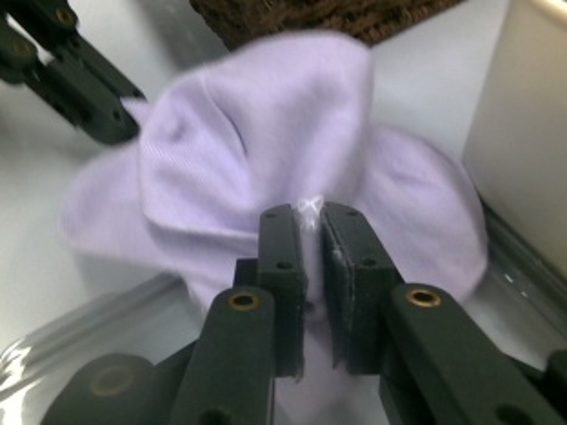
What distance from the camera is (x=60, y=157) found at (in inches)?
7.12

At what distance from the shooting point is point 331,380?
97 mm

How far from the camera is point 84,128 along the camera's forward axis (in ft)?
0.497

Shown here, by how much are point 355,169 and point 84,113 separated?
0.344ft

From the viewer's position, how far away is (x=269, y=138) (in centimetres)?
10.3

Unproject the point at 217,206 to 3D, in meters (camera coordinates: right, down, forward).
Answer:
(-0.017, -0.002, 0.102)

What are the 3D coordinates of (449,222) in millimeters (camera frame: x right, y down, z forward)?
(45, 3, 108)

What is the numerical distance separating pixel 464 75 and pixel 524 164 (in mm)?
81

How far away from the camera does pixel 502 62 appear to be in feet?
0.350

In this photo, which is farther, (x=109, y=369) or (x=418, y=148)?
(x=418, y=148)

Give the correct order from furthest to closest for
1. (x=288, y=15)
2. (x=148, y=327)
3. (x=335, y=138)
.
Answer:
(x=288, y=15)
(x=148, y=327)
(x=335, y=138)

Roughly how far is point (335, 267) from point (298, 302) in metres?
0.013

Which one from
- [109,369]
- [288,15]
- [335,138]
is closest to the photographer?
[109,369]

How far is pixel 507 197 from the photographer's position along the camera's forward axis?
12.8cm

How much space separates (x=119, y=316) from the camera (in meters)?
0.134

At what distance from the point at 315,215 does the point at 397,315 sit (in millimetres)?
39

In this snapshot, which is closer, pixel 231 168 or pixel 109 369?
pixel 109 369

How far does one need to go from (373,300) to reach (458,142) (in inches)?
4.29

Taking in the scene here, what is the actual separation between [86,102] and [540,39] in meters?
0.139

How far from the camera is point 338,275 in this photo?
0.081m

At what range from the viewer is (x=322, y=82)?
4.19 inches

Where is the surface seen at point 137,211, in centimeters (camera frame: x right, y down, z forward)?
(-3.9, 0.0, 10.5)
